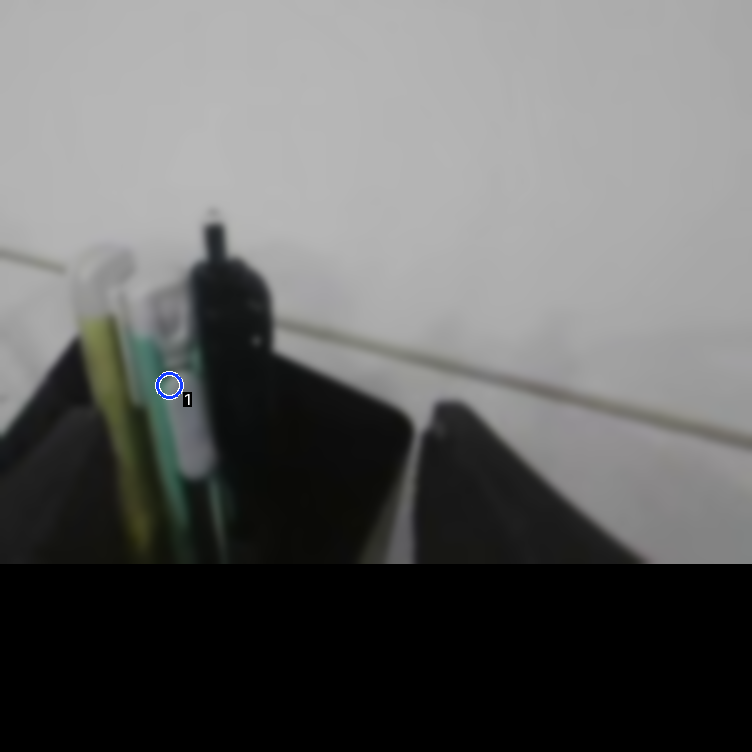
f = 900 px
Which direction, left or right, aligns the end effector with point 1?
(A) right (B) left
(B) left
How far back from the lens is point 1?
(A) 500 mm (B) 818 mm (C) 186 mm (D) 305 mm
(C) 186 mm
